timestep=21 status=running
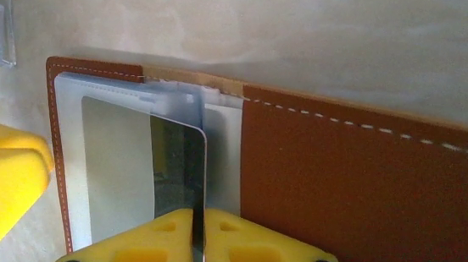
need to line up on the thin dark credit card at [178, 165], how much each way 6 mm to the left / 15 mm up
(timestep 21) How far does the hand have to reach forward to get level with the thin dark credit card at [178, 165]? 8 mm
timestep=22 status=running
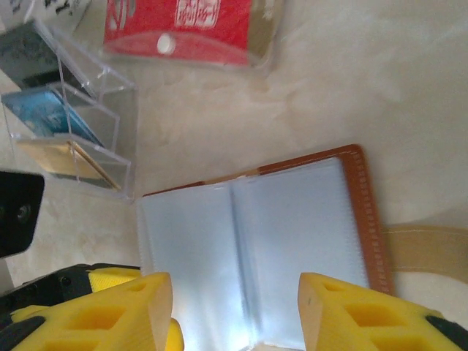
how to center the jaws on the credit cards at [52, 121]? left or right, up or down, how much 141 mm to the left / 17 mm up
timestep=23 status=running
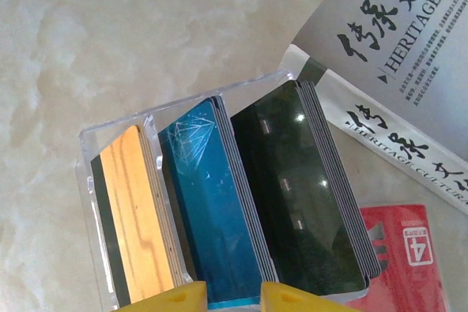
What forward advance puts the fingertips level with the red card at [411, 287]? 65 mm
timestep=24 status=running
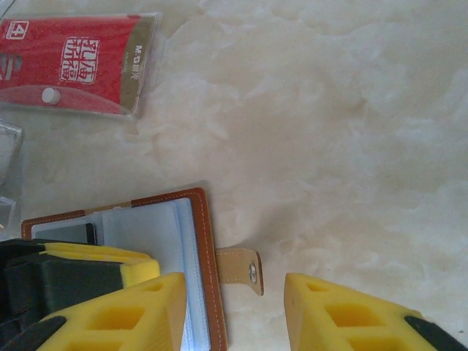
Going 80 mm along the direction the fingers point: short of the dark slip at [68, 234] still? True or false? True
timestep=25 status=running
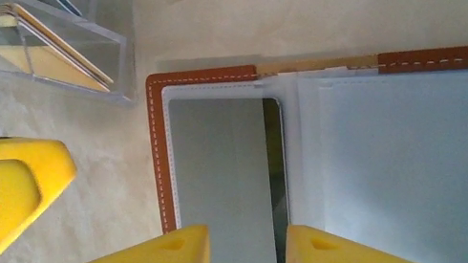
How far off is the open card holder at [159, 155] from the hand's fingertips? 84 mm
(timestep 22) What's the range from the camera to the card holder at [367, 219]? 133 mm
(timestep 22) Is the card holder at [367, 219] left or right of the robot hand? Right
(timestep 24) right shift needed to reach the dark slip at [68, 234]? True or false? False
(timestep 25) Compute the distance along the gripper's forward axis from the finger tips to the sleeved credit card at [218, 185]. 45 mm
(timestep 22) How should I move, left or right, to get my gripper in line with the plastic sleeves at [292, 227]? Right
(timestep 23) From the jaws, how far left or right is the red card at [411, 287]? 103 mm to the right
